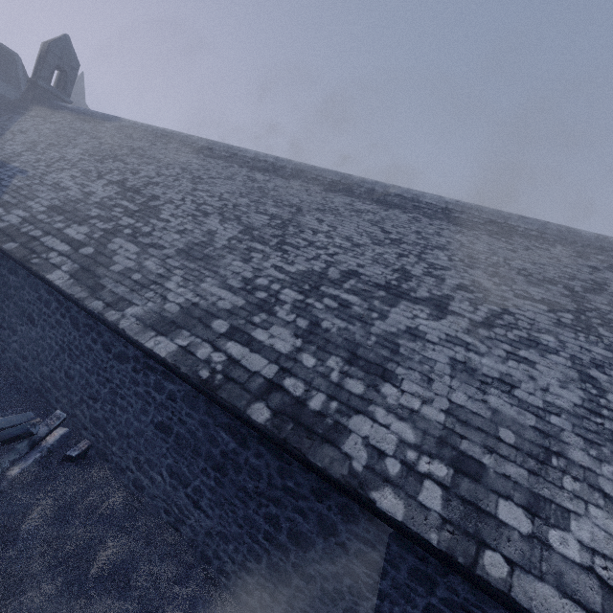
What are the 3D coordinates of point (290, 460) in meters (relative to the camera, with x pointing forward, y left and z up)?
(4.36, 0.22, -2.18)

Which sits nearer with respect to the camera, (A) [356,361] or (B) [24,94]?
(A) [356,361]

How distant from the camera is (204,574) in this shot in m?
4.77

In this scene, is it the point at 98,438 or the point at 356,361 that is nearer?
the point at 356,361

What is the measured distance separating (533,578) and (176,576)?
15.2 feet

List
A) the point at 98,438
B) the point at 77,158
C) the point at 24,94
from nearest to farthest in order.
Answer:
the point at 98,438 < the point at 77,158 < the point at 24,94

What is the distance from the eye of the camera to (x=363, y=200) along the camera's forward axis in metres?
10.2

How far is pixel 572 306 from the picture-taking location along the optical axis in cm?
629

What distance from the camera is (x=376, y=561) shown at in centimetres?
380

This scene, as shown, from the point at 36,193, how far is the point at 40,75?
15.7 m

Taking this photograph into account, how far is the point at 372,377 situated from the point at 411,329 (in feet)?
4.52

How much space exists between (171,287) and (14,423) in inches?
150

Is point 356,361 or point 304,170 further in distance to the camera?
point 304,170

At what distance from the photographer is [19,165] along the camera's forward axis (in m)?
11.4

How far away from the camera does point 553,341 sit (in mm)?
5555

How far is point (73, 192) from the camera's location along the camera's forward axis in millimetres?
9805

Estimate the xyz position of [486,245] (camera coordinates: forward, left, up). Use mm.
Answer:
(8109, -4752, 1609)

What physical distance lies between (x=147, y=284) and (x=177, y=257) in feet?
3.73

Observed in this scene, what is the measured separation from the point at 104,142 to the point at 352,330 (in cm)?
1495

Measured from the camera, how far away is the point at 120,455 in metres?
5.68

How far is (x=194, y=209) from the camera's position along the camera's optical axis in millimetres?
9320

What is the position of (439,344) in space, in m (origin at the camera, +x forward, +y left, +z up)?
(5.45, -2.36, -0.67)

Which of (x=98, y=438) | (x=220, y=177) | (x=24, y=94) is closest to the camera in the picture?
(x=98, y=438)
